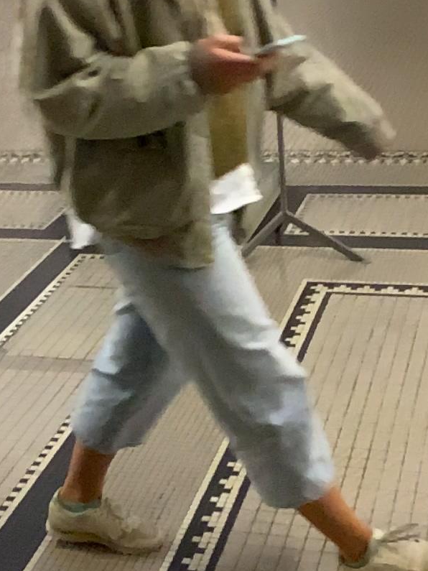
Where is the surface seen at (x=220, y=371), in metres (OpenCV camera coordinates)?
(0.01, 0.16, 2.18)

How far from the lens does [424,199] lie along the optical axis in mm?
4536

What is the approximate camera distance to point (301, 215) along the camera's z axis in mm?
4491

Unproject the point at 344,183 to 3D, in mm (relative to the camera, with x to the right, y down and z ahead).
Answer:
(546, -427, 4764)

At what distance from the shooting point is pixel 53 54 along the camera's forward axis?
1895 millimetres

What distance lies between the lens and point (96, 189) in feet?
6.56

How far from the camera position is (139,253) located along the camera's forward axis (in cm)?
204

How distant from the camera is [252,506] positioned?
269cm

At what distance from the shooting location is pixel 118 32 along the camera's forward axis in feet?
6.14

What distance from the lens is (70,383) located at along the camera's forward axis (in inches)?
132

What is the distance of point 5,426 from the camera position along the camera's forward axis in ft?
10.3
